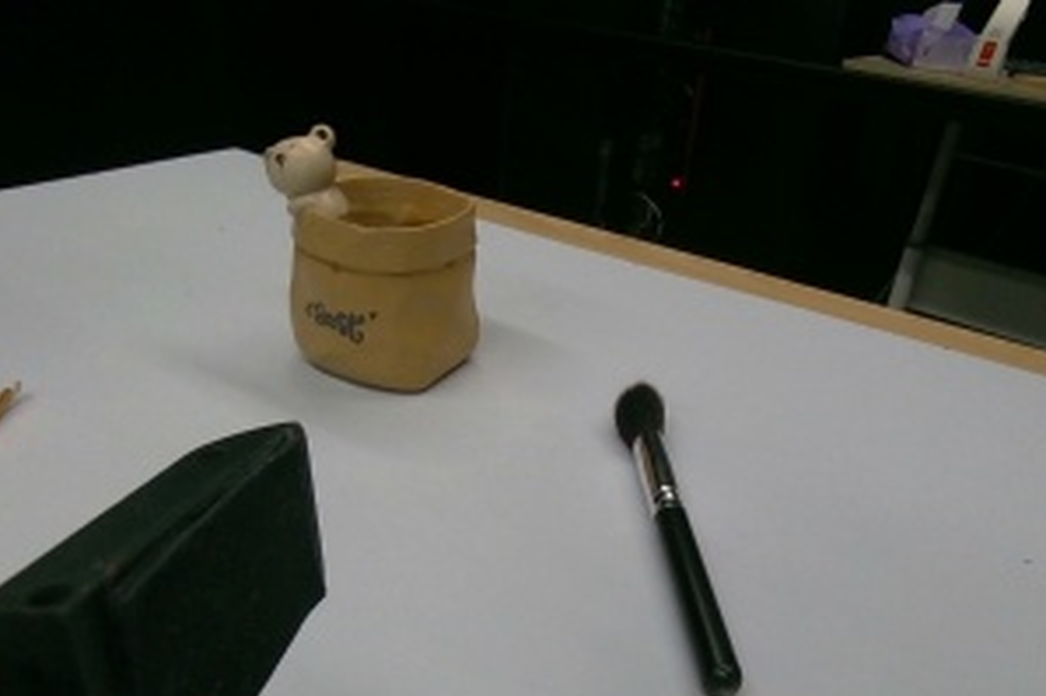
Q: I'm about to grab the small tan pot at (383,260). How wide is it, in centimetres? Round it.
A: roughly 8 centimetres
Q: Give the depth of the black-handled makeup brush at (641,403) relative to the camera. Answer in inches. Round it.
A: I'd estimate 12 inches.
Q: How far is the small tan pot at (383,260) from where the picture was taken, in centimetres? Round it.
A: Its depth is about 31 centimetres.
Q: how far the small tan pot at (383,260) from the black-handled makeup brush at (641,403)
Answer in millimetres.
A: About 120 millimetres, straight-line.
